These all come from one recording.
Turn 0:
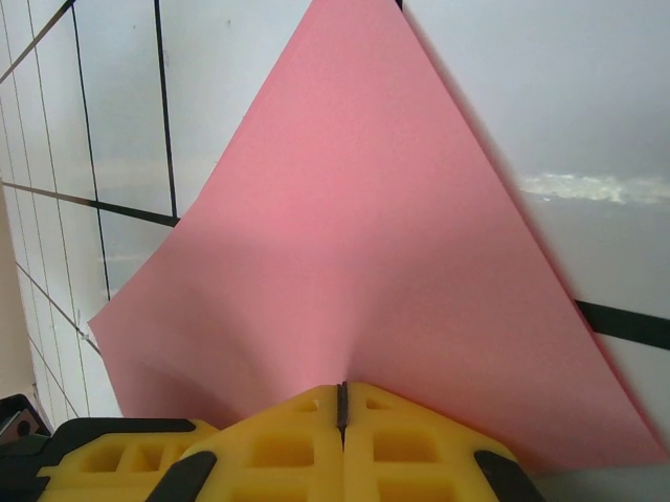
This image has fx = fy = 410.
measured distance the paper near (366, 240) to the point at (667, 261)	5 centimetres
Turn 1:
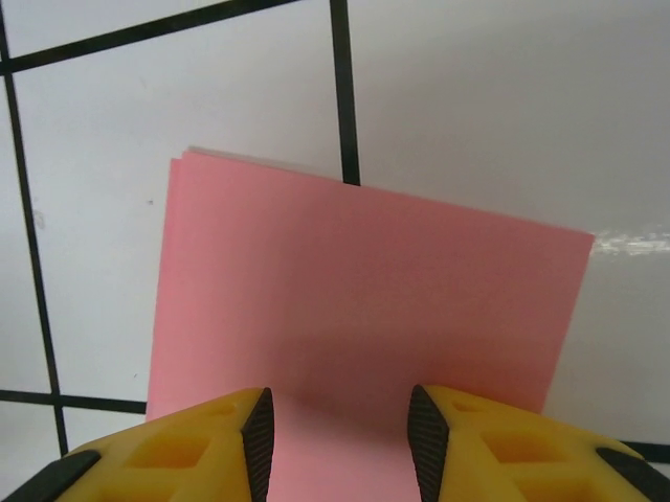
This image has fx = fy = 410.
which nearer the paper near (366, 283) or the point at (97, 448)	the point at (97, 448)
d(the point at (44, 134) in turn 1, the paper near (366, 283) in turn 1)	10 centimetres
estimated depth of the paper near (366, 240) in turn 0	8 centimetres
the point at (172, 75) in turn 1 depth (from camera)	10 centimetres
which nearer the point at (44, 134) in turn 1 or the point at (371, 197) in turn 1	the point at (371, 197) in turn 1
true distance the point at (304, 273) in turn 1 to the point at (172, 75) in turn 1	6 centimetres
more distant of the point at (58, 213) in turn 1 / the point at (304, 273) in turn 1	the point at (58, 213) in turn 1
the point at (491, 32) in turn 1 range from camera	8 centimetres
